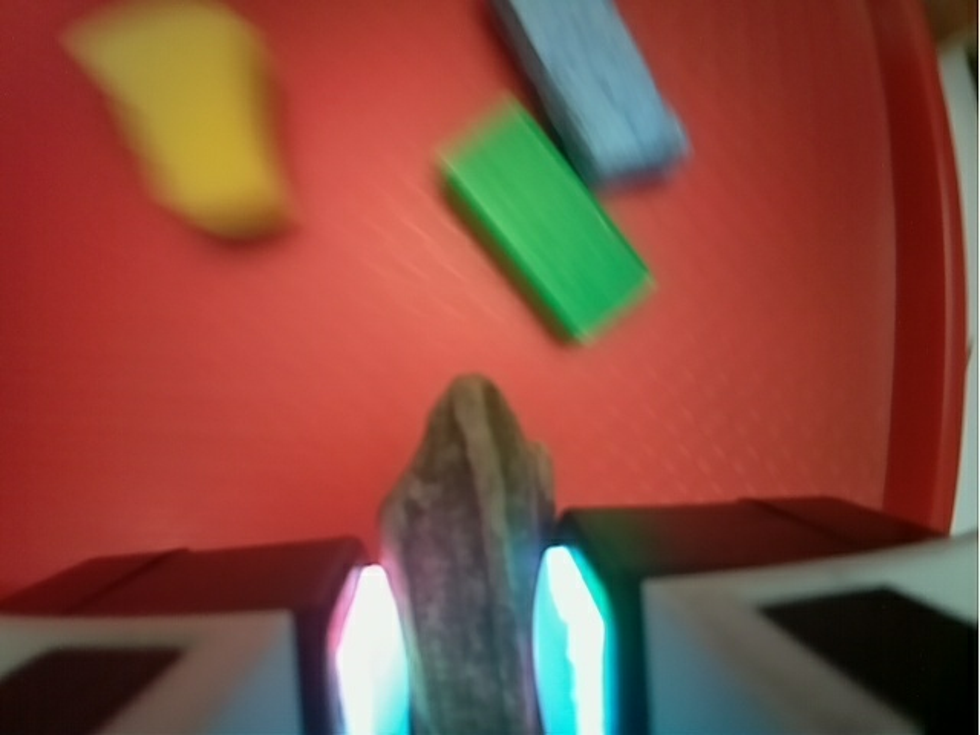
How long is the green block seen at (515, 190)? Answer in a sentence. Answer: The true length of the green block seen at (515, 190), not its pixel size, is 0.061 metres.
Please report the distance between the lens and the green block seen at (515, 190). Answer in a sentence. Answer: From where the picture was taken, the green block seen at (515, 190) is about 0.133 metres away.
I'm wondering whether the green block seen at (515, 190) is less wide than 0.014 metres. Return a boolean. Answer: False
